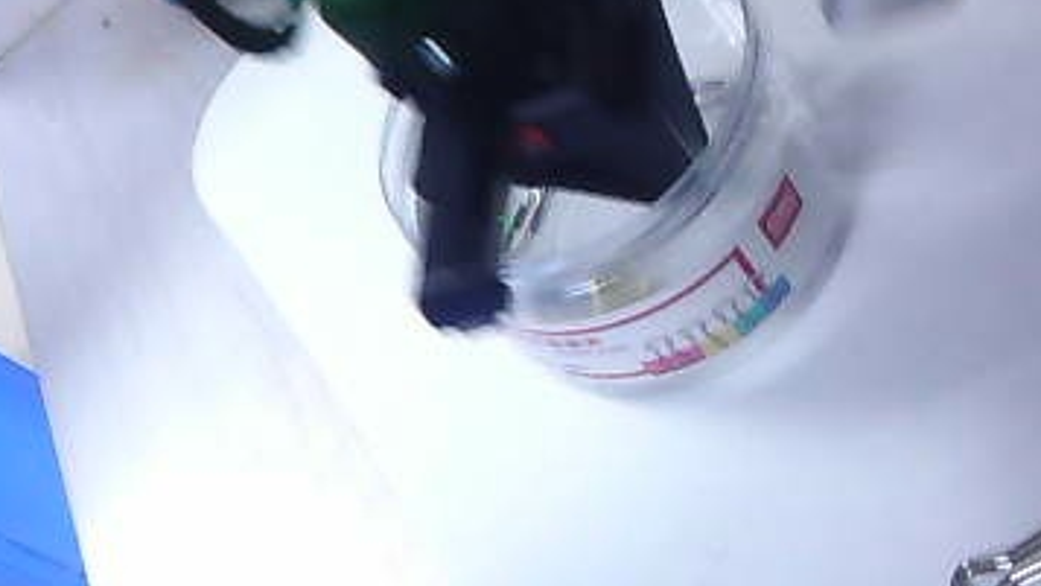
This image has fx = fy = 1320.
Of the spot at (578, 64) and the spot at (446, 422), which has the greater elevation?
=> the spot at (578, 64)
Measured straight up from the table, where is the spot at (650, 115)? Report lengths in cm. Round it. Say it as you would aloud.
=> nine centimetres
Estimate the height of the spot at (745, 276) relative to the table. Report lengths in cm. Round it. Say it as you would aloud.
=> three centimetres
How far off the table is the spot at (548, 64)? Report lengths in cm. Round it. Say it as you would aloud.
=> eleven centimetres
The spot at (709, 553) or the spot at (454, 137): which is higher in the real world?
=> the spot at (454, 137)
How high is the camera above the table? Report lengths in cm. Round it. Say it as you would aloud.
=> twenty-nine centimetres
